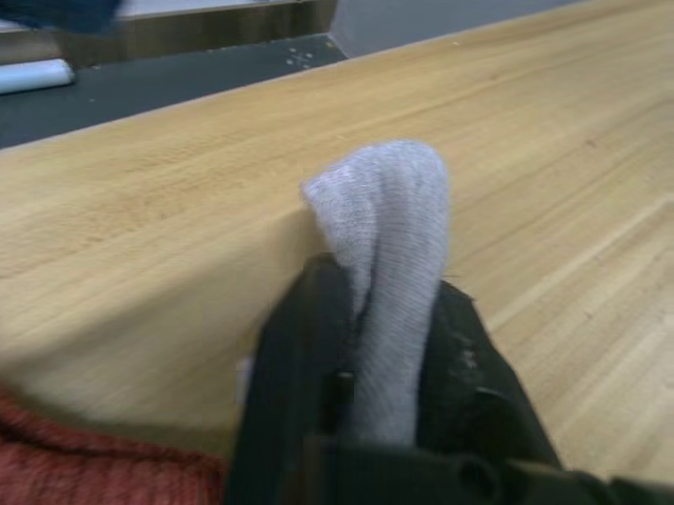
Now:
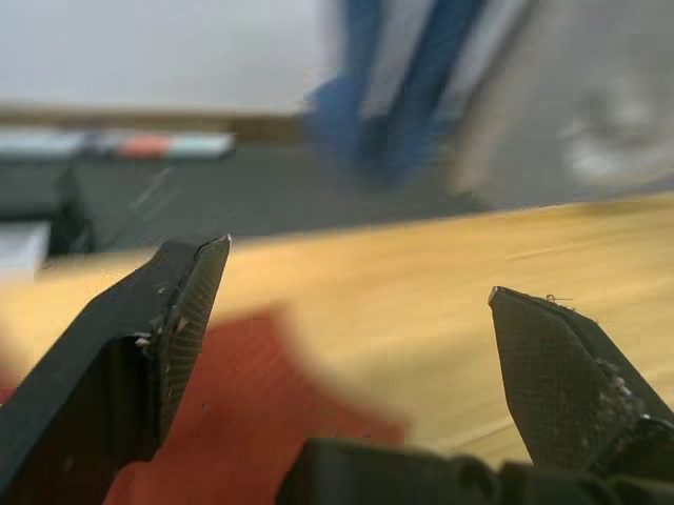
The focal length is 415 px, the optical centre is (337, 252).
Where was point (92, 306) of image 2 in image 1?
on the gripper
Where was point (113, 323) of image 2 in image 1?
on the gripper
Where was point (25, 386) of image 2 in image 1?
on the gripper
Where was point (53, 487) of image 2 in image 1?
on the gripper
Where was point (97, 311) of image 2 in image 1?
on the gripper
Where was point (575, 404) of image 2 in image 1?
on the gripper
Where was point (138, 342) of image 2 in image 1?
on the gripper
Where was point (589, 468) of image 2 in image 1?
on the gripper
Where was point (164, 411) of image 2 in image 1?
on the gripper
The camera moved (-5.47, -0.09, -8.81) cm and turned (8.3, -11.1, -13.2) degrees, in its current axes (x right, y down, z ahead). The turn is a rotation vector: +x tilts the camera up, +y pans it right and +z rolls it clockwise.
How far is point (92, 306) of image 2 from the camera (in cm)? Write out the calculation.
In image 1: it moves with the camera, so can't triangulate
Depth by eye: about 6.4 cm
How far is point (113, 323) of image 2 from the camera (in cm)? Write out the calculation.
In image 1: it moves with the camera, so can't triangulate
Depth by eye: about 6.1 cm
